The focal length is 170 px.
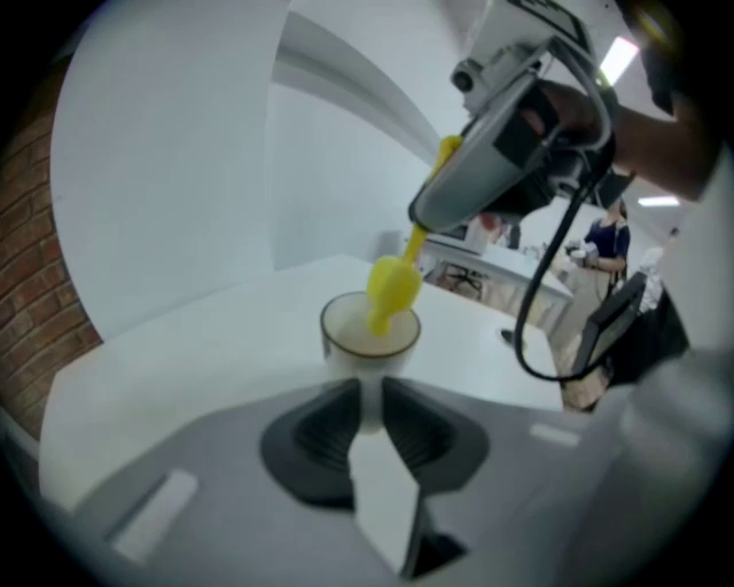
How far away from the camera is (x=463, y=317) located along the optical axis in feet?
0.986

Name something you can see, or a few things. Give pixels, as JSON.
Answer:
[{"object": "black cable", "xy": [536, 278]}, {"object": "cup", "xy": [369, 335]}]

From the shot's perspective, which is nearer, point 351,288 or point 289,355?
point 289,355

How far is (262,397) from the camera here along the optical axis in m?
0.144

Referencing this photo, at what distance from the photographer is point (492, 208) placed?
90mm

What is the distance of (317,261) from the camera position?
0.467 metres

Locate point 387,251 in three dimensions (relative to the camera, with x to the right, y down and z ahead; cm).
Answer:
(13.3, -28.2, 115.6)

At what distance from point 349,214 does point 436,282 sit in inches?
66.00

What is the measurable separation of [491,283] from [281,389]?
3.329m

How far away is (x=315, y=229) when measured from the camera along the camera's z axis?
64.0 cm

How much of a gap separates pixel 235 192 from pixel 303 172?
1.067 ft

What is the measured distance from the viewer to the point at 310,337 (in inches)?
8.93

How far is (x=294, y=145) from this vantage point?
42.5 centimetres

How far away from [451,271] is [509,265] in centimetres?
171.9

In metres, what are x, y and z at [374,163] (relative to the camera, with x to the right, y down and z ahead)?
(0.034, -0.636, 0.731)

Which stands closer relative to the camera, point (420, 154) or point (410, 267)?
point (410, 267)

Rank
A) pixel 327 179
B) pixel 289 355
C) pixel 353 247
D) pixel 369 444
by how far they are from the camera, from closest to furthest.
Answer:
pixel 369 444, pixel 289 355, pixel 327 179, pixel 353 247

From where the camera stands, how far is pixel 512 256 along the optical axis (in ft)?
3.295
